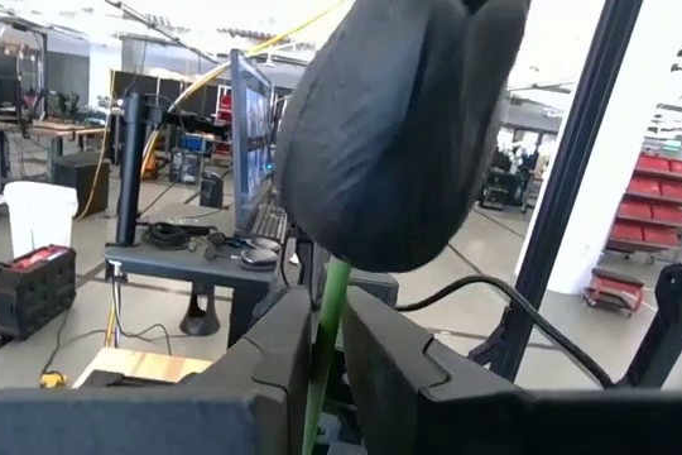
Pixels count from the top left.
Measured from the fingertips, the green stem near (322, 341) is 0.013 m away.
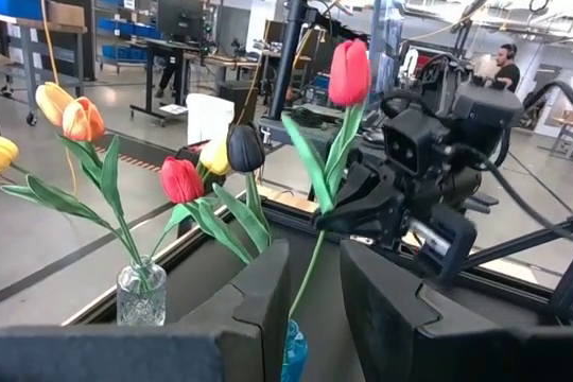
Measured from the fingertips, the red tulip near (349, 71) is 0.199 m away.
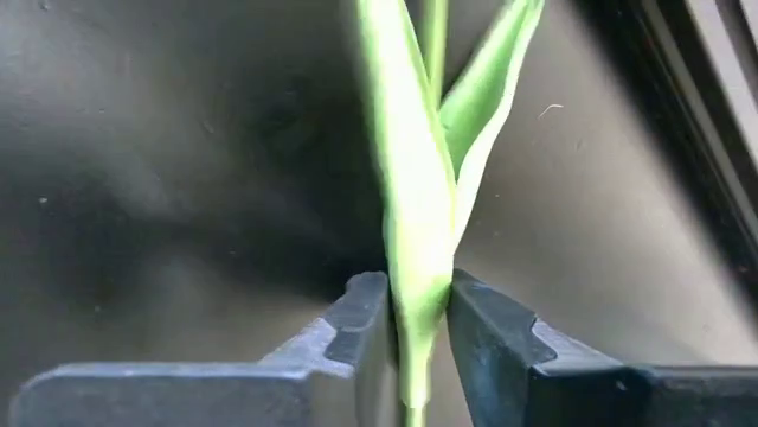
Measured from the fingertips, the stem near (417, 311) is 0.021 m away.
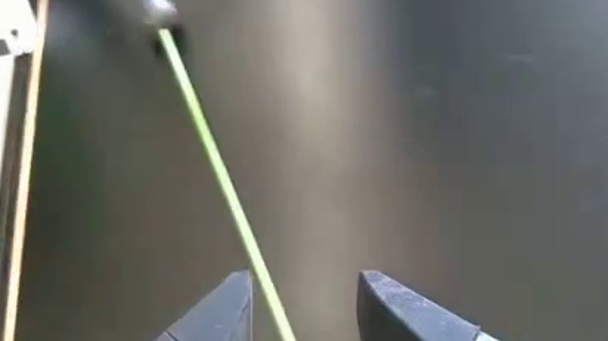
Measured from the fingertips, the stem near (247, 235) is 0.204 m away.
